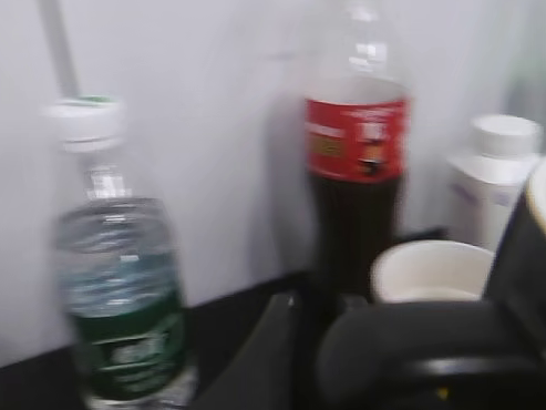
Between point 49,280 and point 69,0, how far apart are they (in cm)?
16.9

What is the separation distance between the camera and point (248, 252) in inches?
16.16

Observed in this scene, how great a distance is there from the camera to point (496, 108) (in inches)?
18.31

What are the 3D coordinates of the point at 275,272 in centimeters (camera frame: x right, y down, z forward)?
(0.2, 5.2, 42.9)

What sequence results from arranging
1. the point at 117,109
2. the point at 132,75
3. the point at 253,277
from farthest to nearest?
the point at 253,277 → the point at 132,75 → the point at 117,109

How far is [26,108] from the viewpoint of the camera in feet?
1.00

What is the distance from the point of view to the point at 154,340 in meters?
0.29

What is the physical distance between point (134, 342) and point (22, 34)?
0.555 feet

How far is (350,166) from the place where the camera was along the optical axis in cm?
30.8

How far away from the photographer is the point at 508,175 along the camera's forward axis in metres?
0.34

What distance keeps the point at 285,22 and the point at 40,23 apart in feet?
0.47

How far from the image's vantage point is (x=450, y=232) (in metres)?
0.40

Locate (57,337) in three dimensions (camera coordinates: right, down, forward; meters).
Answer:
(-0.141, 0.087, 0.373)

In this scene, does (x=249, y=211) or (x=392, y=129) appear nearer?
(x=392, y=129)

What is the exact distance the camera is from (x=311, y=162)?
1.060ft

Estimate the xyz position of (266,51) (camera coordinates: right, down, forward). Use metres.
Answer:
(-0.004, -0.100, 0.352)

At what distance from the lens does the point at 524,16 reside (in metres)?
0.44

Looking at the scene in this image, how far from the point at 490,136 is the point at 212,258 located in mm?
210

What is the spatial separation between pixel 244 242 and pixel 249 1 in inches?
6.62

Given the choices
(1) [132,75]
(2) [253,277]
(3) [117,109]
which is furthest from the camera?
(2) [253,277]

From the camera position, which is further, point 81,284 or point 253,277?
point 253,277

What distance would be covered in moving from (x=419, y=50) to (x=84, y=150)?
268 millimetres

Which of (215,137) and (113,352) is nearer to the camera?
(113,352)
